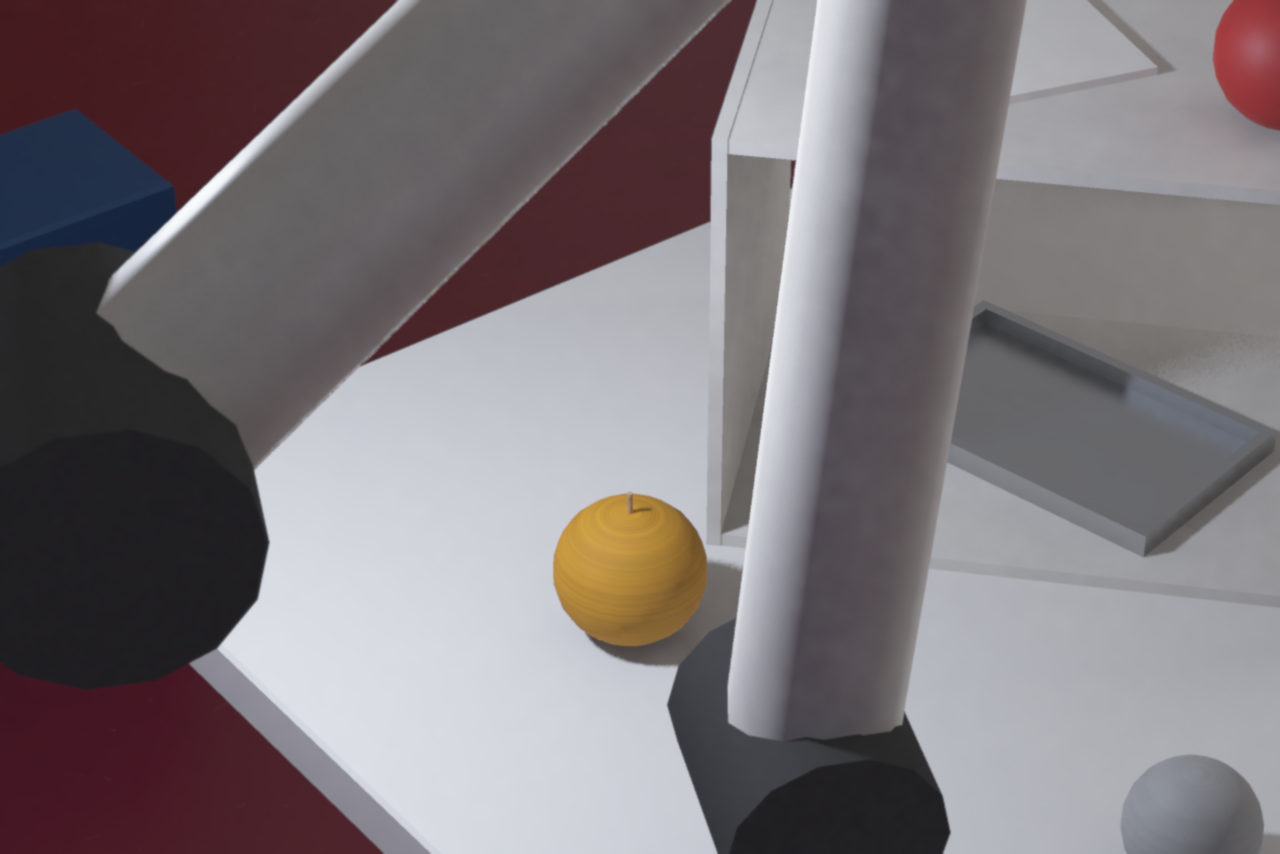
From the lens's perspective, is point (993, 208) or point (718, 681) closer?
point (718, 681)

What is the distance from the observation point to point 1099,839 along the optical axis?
4.060 ft

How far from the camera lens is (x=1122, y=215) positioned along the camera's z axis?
162.0 cm

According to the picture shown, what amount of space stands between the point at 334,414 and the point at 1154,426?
1.253ft

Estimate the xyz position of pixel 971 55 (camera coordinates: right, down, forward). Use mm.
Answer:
(96, -108, 912)

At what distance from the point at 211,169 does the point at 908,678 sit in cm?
248.8

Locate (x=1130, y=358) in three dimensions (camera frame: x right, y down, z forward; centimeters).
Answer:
(23.5, -3.3, 150.1)

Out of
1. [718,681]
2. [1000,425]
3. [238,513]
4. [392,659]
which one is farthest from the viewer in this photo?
[1000,425]

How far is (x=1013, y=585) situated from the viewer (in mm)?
1369

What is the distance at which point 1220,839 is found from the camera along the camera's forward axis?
117.8 cm

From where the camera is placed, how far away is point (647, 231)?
3.357 metres

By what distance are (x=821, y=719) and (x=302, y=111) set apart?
1.106 feet

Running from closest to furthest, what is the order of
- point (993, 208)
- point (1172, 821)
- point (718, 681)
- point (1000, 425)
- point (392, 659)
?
point (718, 681), point (1172, 821), point (392, 659), point (1000, 425), point (993, 208)

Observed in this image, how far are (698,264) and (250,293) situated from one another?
811 millimetres

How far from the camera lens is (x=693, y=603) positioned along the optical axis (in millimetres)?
1316

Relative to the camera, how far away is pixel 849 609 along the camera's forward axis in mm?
1023

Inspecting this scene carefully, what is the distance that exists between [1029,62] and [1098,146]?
0.067 meters

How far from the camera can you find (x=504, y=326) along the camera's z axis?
5.039ft

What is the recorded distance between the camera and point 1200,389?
1480mm

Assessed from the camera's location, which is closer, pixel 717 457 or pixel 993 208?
pixel 717 457

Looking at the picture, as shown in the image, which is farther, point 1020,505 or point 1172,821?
point 1020,505

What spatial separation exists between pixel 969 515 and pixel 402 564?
253 millimetres

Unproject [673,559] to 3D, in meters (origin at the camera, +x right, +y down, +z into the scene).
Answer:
(0.014, 0.055, 1.303)
